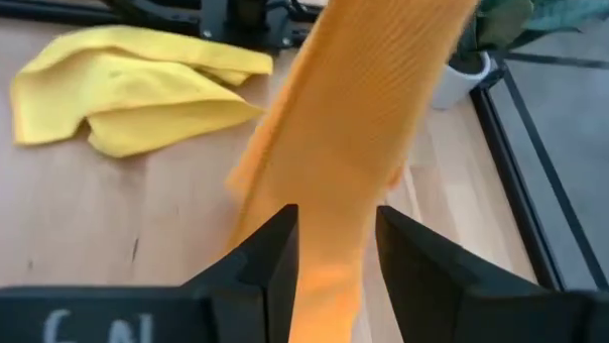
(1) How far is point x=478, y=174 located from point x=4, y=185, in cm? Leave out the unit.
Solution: 56.9
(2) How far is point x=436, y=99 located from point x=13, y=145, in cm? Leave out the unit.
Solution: 52.5
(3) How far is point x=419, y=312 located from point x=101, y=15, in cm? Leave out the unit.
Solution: 50.4
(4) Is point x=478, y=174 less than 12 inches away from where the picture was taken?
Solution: no
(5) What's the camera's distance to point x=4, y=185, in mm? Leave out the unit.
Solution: 325
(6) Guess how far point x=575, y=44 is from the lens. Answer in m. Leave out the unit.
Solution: 2.132
